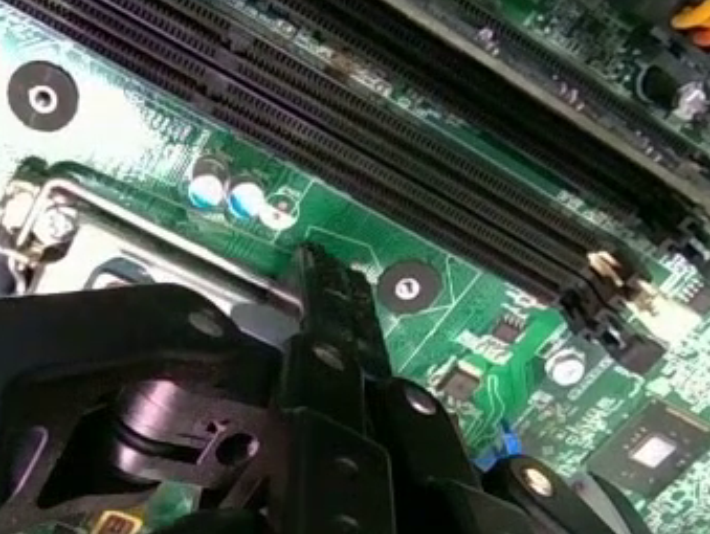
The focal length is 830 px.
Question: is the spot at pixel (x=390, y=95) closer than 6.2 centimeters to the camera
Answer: No

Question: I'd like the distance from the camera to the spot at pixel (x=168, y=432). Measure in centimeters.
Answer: 10.9 centimeters

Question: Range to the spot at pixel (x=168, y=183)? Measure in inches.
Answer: 5.9 inches

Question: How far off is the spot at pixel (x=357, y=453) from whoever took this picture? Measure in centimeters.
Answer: 9.6 centimeters

